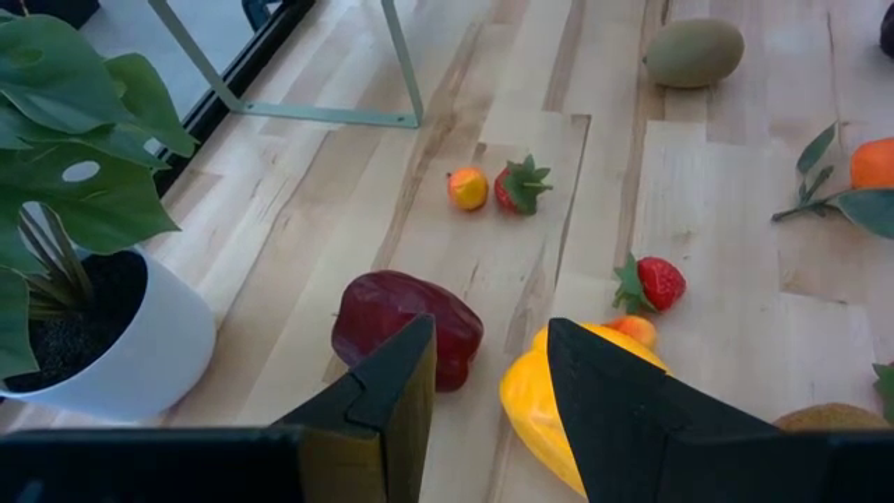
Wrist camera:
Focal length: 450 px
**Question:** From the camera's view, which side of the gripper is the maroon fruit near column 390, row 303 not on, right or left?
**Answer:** Right

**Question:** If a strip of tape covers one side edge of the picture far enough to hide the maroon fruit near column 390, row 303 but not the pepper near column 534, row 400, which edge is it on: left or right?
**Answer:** Left

